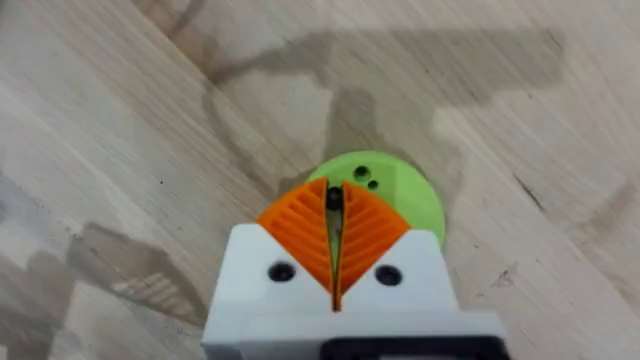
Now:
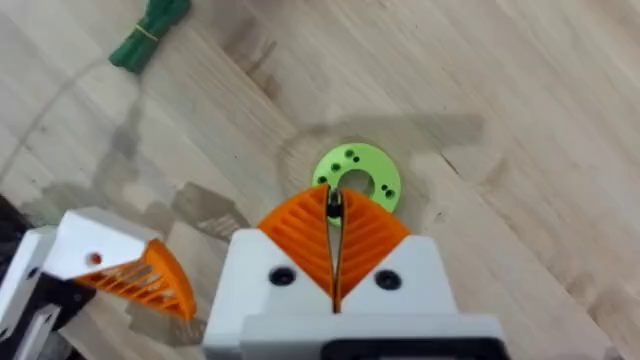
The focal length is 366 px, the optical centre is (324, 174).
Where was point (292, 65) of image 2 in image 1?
[249, 17]
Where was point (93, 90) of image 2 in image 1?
out of view
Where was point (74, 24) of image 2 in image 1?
out of view
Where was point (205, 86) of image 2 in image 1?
[95, 59]
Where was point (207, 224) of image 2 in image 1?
[128, 286]
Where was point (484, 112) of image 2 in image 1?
[602, 102]
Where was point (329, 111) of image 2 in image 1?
[320, 102]
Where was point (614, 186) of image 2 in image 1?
out of view
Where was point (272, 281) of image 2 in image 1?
on the gripper
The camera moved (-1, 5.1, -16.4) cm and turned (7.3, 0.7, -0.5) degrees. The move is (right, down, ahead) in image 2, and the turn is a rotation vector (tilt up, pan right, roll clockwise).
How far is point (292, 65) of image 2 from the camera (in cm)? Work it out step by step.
Match in image 1: (249, 17)
Lens distortion: small
Without the rotation = (249, 17) rotated by (-7.3, -0.7, 0.5) degrees = (249, 69)
Parallax in x = 249 - 292 = -43 px
Pixels from centre = 249 - 324 = -75 px
Depth = (focal length × move right - pixels from centre × move ahead) / parallax = (366 × (-1) - (-75) × (-16.4)) / (-43) = (-366 - 1230) / (-43) = -1596 / (-43) = 37.1 cm
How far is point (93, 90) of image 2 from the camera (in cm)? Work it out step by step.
Match in image 1: out of view, so can't triangulate
Depth by eye ≈ 38.4 cm
